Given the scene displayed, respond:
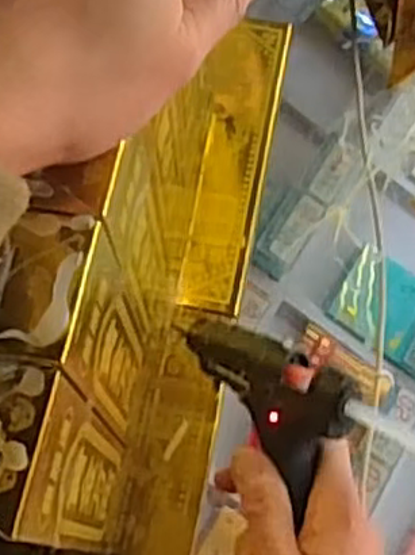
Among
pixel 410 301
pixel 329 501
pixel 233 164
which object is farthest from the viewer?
pixel 410 301

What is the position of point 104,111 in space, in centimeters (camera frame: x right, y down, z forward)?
(-2.8, -4.6, 23.3)

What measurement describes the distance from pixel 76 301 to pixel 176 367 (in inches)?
9.53

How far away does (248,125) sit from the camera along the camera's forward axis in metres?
0.517

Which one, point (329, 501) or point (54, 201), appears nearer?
point (54, 201)

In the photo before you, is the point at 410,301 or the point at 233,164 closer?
the point at 233,164

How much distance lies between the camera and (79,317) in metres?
0.246

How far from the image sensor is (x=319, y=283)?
650 mm

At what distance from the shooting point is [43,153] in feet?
0.743

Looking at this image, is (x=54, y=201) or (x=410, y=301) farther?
(x=410, y=301)

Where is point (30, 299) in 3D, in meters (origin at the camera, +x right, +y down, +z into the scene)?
(-0.049, 0.006, 0.240)

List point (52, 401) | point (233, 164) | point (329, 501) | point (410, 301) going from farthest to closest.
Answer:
point (410, 301), point (233, 164), point (329, 501), point (52, 401)

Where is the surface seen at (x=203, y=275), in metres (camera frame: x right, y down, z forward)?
(-0.002, -0.002, 0.489)

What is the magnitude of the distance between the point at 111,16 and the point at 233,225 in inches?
11.15

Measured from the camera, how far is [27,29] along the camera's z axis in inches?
8.54

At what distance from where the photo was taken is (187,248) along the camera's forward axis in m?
0.494

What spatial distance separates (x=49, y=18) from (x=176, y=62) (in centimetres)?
4.0

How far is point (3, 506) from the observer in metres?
0.221

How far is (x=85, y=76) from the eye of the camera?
0.736ft

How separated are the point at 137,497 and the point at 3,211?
0.902 ft

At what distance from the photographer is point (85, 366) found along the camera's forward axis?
0.266 metres

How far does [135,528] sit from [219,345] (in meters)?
0.100

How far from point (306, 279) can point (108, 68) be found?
1.434 ft
